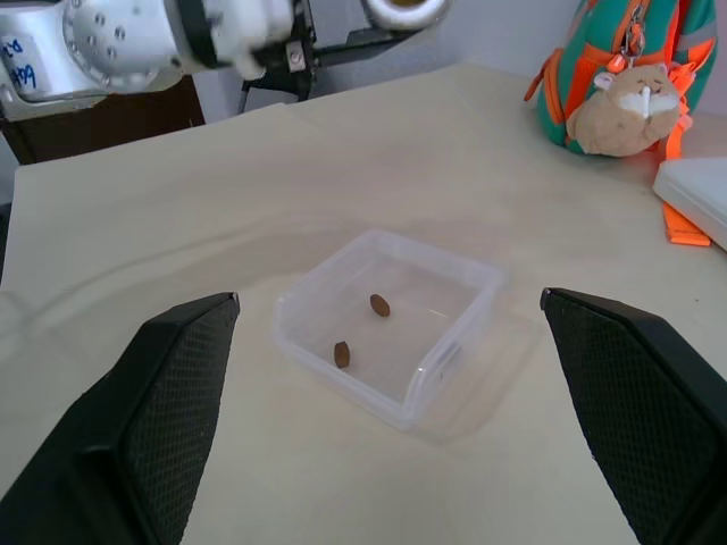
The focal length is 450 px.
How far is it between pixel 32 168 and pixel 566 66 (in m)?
0.66

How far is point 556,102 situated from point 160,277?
0.46 metres

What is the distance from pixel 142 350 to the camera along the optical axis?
0.07 metres

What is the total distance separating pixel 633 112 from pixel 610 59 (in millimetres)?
77

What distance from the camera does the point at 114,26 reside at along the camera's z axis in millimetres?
243

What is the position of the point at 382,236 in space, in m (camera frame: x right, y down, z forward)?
(0.020, -0.026, 0.356)

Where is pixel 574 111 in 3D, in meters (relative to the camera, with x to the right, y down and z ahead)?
(0.227, -0.165, 0.468)

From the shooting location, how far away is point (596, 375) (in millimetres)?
81

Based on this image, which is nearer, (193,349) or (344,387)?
(193,349)

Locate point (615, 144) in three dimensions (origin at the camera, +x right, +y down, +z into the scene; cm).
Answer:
(24.6, -11.9, 42.6)

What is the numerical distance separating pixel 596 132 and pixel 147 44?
38.9 cm

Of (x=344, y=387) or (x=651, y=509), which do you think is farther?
(x=344, y=387)

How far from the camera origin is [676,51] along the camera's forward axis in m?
0.49

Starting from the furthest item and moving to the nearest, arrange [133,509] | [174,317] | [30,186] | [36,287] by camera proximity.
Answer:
1. [30,186]
2. [36,287]
3. [174,317]
4. [133,509]

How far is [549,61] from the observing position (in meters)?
0.55

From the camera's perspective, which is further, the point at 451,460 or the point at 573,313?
the point at 451,460

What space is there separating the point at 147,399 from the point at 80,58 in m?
0.27

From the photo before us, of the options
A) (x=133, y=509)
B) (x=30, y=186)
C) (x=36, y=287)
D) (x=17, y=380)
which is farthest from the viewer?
(x=30, y=186)

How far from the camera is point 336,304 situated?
0.33 m

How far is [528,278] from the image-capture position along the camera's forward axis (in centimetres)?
33.6

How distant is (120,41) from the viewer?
245 millimetres

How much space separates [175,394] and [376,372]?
0.21m

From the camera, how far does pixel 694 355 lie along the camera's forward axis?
67 mm
